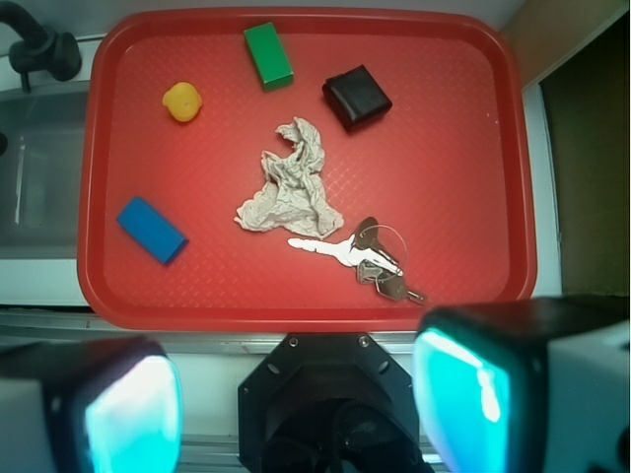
point-to-point distance pixel (88, 193)–pixel (613, 159) (cm)	44.3
the tissue camera range (cm)	26.8
whole tray in view	Yes.
blue block in frame	Yes.
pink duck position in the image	No pink duck visible.
green block visible	Yes.
